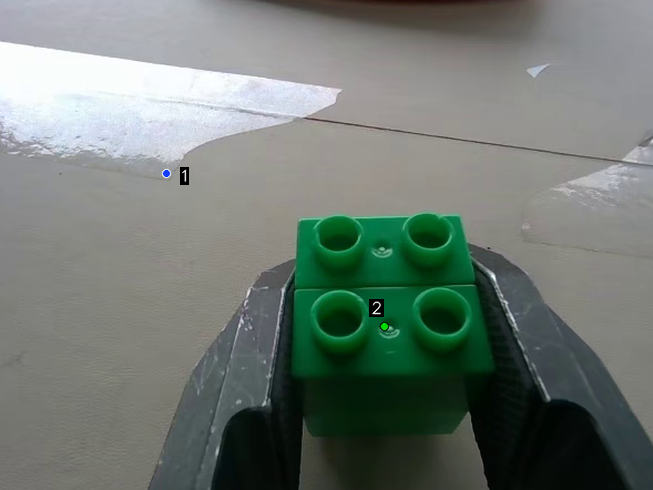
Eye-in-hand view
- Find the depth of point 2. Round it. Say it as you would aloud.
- seven centimetres
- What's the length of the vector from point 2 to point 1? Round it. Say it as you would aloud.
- ten centimetres
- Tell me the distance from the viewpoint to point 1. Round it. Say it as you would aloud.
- fourteen centimetres
